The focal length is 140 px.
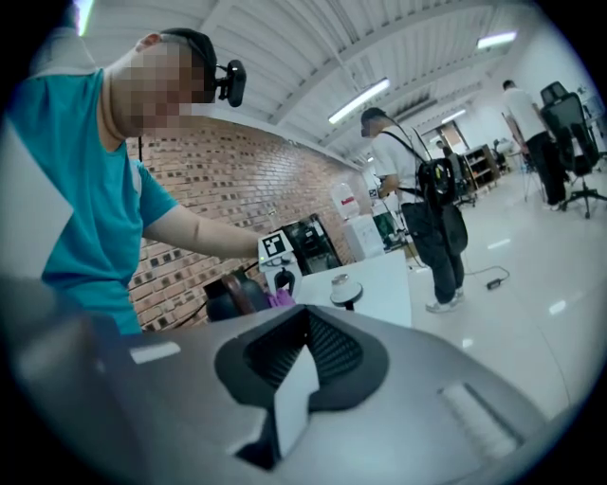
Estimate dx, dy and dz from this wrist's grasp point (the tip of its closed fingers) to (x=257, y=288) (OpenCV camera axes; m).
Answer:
(-0.099, 0.061, 0.192)

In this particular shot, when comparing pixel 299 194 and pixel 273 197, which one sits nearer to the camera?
pixel 273 197

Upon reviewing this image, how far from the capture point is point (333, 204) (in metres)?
2.381

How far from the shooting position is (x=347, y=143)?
3.822m

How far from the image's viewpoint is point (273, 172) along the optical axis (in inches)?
59.38

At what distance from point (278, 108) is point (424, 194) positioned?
242.6 cm

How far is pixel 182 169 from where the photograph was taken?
78.7 centimetres

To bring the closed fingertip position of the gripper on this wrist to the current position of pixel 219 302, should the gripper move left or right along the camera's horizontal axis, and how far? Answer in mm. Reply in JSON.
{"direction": "left", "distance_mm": 162}

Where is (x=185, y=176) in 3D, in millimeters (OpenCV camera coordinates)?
(-848, -431, 795)

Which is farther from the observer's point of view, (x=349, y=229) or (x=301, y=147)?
(x=301, y=147)

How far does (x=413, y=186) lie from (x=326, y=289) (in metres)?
0.742

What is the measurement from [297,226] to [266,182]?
80.9cm

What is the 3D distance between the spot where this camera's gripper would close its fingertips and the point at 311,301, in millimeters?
385

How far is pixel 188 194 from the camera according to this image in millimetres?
787

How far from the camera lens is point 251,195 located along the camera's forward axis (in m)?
1.194

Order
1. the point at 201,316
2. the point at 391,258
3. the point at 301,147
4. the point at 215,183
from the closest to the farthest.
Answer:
the point at 391,258 → the point at 201,316 → the point at 215,183 → the point at 301,147

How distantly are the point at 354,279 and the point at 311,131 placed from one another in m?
3.413

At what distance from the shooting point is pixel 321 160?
2749 mm

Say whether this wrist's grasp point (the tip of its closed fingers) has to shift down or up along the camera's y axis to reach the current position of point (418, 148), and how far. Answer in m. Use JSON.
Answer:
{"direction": "up", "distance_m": 0.583}

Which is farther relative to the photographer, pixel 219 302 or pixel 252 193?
pixel 252 193

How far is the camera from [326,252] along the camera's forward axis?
978 mm

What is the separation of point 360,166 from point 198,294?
6.364 m

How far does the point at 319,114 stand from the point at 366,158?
362.4 cm

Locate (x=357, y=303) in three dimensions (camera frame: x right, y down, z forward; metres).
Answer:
(0.127, 0.163, 0.320)

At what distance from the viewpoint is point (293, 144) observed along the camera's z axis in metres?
2.118

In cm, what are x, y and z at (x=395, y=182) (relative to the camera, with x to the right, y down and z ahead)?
(52.5, -32.1, 72.6)

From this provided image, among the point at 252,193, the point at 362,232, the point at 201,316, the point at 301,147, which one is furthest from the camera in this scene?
the point at 301,147
